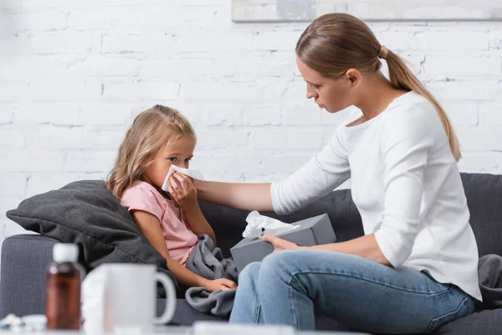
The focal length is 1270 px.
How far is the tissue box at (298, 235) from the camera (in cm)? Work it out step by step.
Opposite edges: (231, 257), (332, 225)
True size ≈ 20.1 cm
Size in pixels = √((332 − 231)² + (257 − 225)²) = 106 px
Depth = focal length × true size ÷ size in pixels = 1270 × 20.1 ÷ 106 = 240.8 cm
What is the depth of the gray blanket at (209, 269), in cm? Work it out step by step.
Opposite edges: (207, 235), (207, 314)
True size ≈ 15.8 cm
Size in pixels = 314 − 235 = 79 px
Depth = focal length × true size ÷ size in pixels = 1270 × 15.8 ÷ 79 = 254.0 cm
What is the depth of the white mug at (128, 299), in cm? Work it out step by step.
Opposite edges: (81, 299), (176, 299)
True size ≈ 12.3 cm
Size in pixels = 176 − 81 = 95 px
Depth = focal length × true size ÷ size in pixels = 1270 × 12.3 ÷ 95 = 164.4 cm
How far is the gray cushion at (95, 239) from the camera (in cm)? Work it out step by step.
Opposite edges: (34, 196), (178, 288)
True size ≈ 31.9 cm
Size in pixels = √((178 − 34)² + (288 − 196)²) = 171 px
Depth = focal length × true size ÷ size in pixels = 1270 × 31.9 ÷ 171 = 236.9 cm
